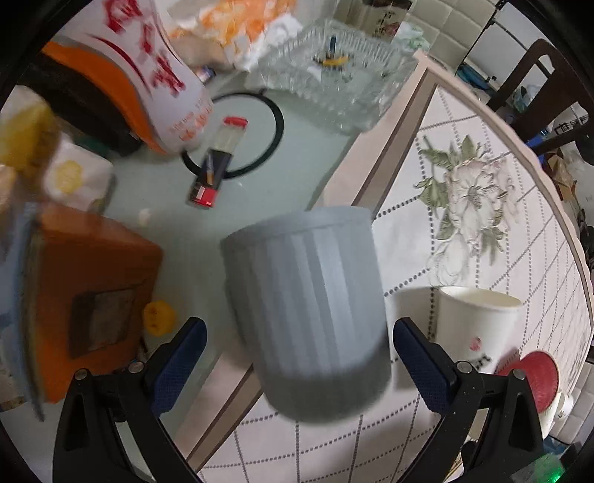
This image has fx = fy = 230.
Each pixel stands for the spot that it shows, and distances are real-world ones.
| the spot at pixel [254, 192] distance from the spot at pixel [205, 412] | 202mm |
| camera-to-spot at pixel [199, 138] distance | 162mm |
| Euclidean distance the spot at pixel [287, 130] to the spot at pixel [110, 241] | 163mm |
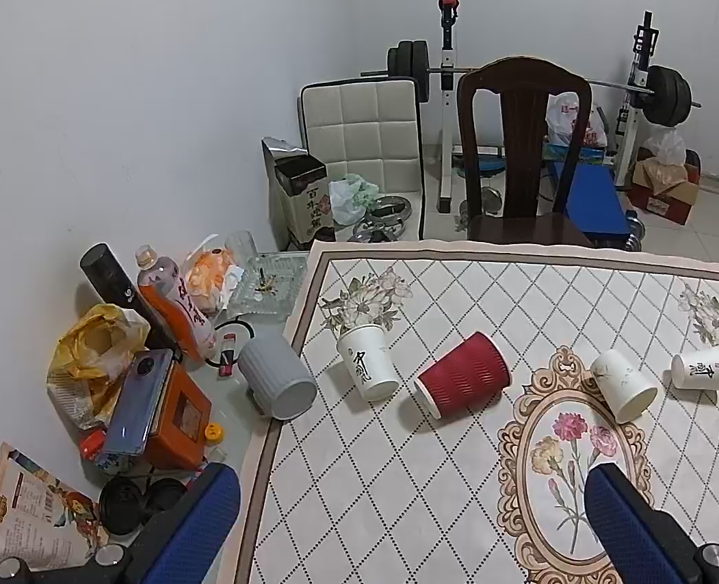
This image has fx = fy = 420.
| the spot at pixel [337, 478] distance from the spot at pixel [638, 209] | 2236mm |
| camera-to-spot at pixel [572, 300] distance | 644mm |
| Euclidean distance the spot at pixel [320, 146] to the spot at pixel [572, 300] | 1084mm |
